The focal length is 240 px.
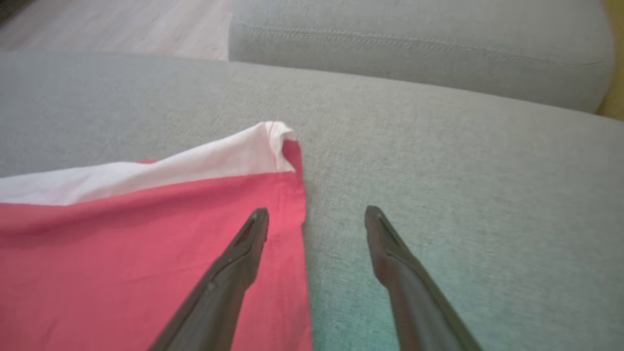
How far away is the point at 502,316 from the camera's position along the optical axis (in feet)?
0.389

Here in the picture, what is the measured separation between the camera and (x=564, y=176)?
153mm

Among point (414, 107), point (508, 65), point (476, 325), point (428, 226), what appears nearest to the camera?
point (476, 325)

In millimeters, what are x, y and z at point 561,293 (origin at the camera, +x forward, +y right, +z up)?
(121, 132, -52)

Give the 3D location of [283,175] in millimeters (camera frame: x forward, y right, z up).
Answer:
(149, -18, 12)

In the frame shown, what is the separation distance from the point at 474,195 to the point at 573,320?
0.079 m

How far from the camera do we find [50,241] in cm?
14.5

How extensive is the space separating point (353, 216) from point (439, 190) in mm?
58

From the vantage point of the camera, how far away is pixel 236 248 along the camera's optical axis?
0.083 meters

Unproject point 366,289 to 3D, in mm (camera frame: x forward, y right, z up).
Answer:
(129, 29, -51)

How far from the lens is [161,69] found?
253 millimetres

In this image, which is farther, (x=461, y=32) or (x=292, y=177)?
(x=461, y=32)

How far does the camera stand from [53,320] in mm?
123

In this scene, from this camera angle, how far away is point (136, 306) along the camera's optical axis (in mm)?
124

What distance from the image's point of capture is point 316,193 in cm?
15.7

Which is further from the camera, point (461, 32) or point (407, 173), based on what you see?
point (461, 32)

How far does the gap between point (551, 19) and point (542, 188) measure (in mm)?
273

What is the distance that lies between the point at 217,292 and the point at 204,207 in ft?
0.293

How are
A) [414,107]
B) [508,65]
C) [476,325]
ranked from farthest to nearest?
[508,65] > [414,107] > [476,325]

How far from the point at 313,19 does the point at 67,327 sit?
0.392m

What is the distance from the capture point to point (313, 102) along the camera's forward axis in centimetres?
20.2

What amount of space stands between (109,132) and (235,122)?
11.6 cm
